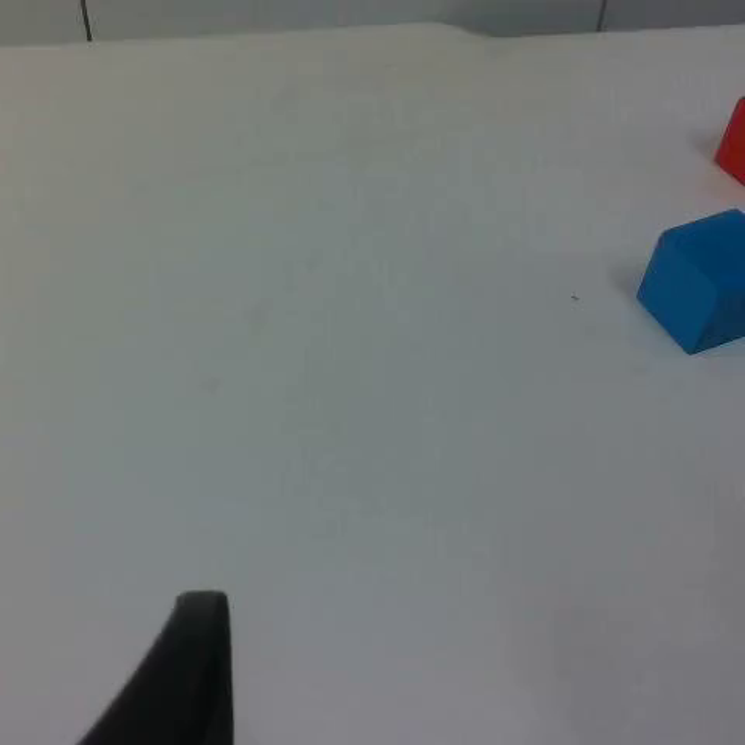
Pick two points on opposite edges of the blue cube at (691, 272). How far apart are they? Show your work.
Actual span: about 6.9 cm
Edge pixels: (691, 222), (691, 353)
Span in the image = 353 - 222 = 131 px
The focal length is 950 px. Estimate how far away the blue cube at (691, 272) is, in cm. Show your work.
Depth = focal length * actual span / span in the image = 950 * 6.9 / 131 = 50.0 cm
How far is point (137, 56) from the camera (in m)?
0.734
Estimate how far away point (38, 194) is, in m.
0.627
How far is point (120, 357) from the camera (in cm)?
53.0
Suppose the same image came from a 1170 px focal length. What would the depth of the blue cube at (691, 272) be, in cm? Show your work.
Depth = focal length * actual span / span in the image = 1170 * 6.9 / 131 = 61.6 cm
